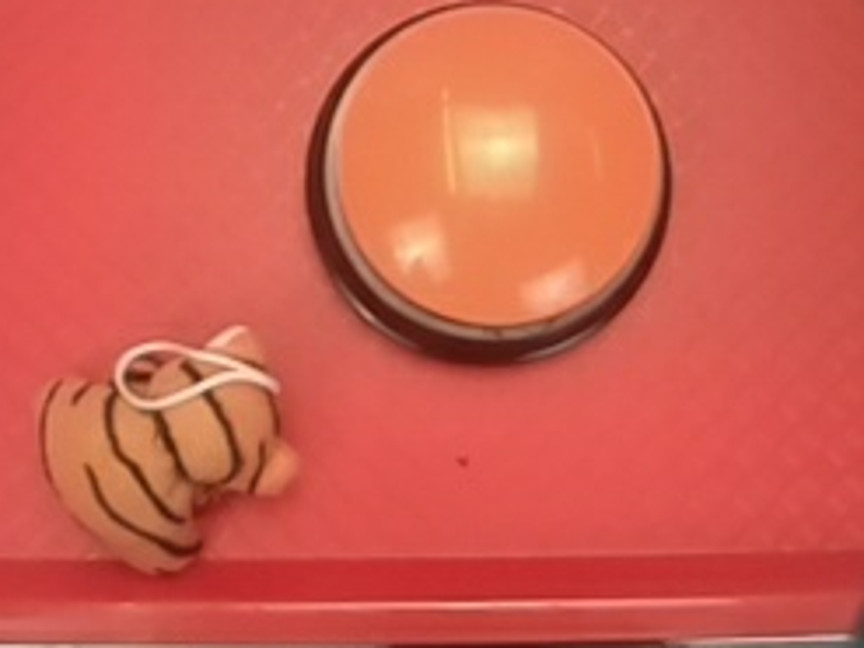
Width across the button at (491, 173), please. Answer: The real width of the button at (491, 173) is roughly 8.0cm.
